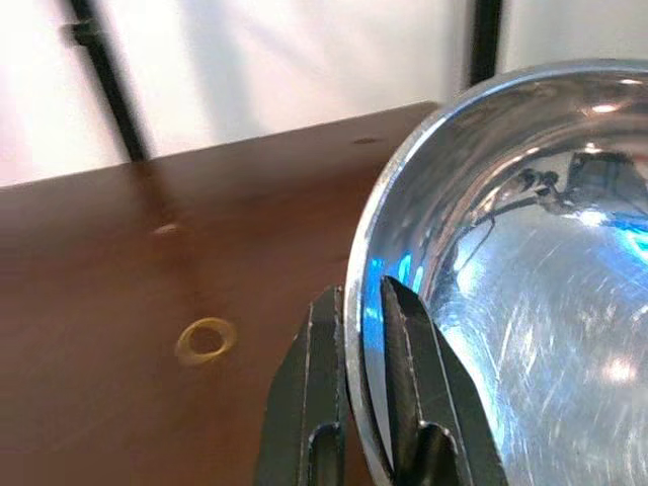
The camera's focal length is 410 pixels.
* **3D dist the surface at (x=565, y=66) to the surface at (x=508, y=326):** 8.2 cm
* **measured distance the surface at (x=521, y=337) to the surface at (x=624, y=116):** 8.2 cm
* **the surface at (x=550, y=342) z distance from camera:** 12.9 cm
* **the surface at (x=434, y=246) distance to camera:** 13.3 cm
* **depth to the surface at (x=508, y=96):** 12.3 cm
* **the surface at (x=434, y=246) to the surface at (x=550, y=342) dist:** 4.7 cm
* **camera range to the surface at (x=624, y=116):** 13.7 cm
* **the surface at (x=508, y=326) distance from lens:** 13.2 cm
